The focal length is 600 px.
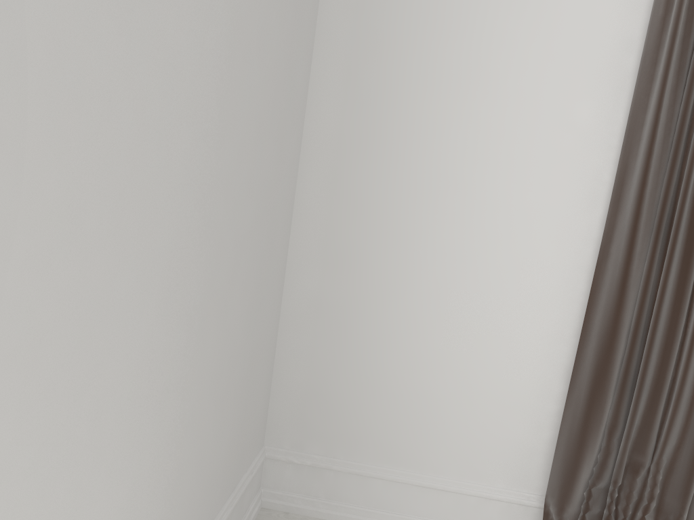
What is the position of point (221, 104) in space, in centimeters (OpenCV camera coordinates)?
(-25, -31, 118)

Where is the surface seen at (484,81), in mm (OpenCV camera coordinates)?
(434, -561, 1889)

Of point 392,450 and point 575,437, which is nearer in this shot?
point 575,437

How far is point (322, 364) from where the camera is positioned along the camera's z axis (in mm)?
2025

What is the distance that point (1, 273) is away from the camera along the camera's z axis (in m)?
0.62

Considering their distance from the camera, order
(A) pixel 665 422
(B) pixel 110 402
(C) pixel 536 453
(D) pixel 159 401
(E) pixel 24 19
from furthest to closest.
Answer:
(C) pixel 536 453, (A) pixel 665 422, (D) pixel 159 401, (B) pixel 110 402, (E) pixel 24 19

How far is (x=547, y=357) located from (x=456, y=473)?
0.49 m

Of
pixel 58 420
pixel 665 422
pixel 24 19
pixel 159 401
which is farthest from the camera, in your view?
pixel 665 422

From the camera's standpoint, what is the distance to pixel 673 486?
180 cm

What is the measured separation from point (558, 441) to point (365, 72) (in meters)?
1.32

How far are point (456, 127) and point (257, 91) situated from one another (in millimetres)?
754

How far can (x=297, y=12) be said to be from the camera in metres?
1.68

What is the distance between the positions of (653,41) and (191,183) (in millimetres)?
1458

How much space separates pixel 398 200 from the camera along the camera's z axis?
76.8 inches

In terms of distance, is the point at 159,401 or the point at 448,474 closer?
the point at 159,401

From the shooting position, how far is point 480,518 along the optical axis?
2.00m

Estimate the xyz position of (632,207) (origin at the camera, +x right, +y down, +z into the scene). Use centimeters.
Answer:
(84, -15, 176)

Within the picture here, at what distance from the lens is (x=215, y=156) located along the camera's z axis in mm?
1191

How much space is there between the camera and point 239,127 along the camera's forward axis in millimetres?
1312

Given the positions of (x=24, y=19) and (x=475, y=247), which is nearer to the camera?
(x=24, y=19)

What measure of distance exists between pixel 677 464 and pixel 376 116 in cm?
141

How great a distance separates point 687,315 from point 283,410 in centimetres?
130

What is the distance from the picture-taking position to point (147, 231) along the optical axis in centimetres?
94
